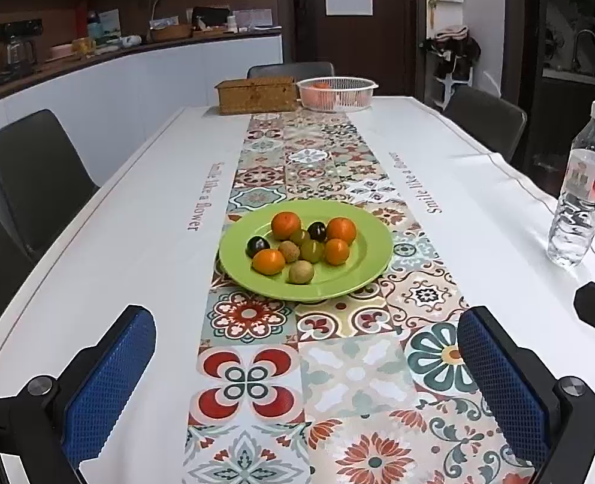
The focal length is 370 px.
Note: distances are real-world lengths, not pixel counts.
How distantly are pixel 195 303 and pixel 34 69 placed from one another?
1658mm

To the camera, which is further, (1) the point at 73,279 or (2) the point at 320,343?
(1) the point at 73,279

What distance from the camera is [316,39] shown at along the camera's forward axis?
2.25 metres

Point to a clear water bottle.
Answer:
(583, 186)

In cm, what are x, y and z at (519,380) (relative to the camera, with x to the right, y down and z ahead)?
(5.4, 3.6, 7.5)

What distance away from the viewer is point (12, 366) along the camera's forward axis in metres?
0.31

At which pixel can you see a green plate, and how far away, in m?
(365, 270), 0.420 m

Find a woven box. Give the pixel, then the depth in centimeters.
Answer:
(257, 95), 110.1 centimeters

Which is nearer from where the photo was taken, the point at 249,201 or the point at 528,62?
the point at 249,201

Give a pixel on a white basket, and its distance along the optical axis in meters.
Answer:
(338, 93), 1.055 meters

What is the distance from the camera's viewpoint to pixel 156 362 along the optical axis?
337mm

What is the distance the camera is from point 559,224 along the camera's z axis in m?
0.40

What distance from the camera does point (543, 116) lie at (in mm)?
1816

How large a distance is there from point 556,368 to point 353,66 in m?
2.49

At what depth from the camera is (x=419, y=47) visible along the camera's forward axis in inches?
84.30

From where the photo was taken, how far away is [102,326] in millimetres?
378

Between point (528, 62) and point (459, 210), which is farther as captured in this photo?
point (528, 62)

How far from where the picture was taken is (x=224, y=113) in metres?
1.13

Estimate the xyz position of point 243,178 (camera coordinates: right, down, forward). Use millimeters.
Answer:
(-104, -121, 699)

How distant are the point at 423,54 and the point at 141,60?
72.19 inches

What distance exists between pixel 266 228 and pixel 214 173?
0.27m
